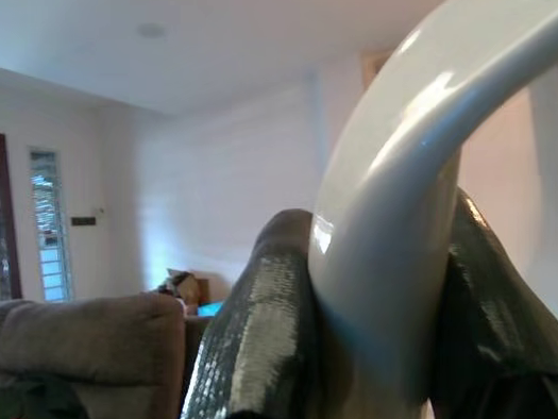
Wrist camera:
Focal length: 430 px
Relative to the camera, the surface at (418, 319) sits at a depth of 0.063m.
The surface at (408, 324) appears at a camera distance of 0.063m.
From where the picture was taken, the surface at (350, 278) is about 0.061m away.
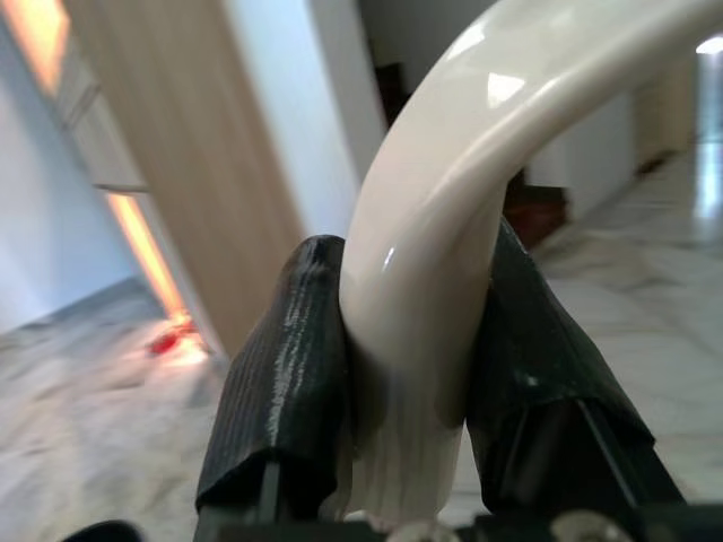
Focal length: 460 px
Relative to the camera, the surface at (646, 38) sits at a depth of 0.072m.
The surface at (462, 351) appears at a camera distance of 0.065m.
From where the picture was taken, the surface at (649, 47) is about 0.073m away.
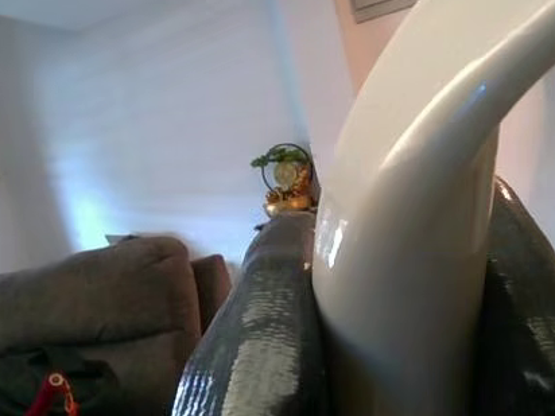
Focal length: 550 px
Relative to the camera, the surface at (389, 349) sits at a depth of 0.063m.
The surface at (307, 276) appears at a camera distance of 0.072m.
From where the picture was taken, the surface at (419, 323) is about 0.060m away.
